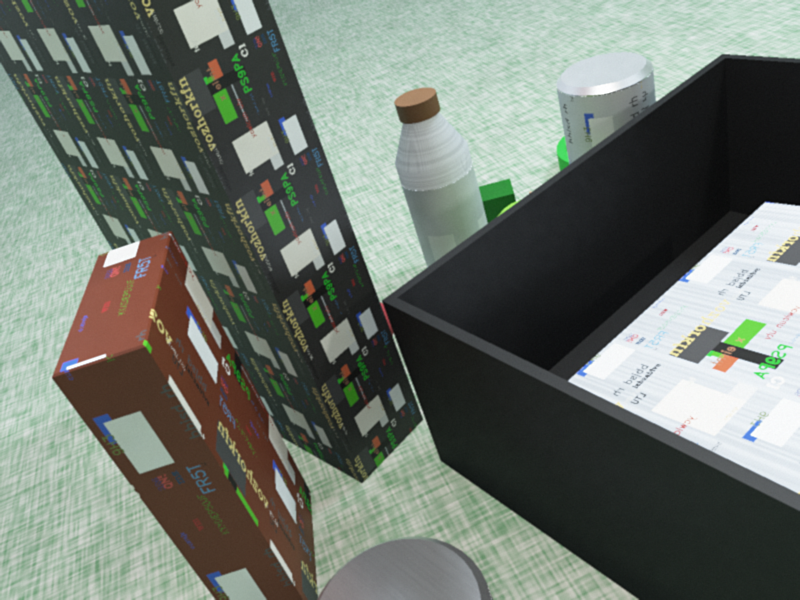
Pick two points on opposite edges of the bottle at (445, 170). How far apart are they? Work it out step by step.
Physical span ≈ 5.3 cm
Edges: (401, 184), (472, 162)
Span in the image = sqrt((472 - 401)^2 + (184 - 162)^2) = 74 px
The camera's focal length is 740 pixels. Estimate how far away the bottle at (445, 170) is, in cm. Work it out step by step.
Distance from the camera = focal length * physical span / span in the image = 740 * 5.3 / 74 = 53.0 cm
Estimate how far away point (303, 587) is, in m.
0.361
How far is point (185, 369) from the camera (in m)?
0.297
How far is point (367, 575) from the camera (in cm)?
34.3
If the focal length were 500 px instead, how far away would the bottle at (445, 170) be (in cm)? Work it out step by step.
Distance from the camera = focal length * physical span / span in the image = 500 * 5.3 / 74 = 35.8 cm
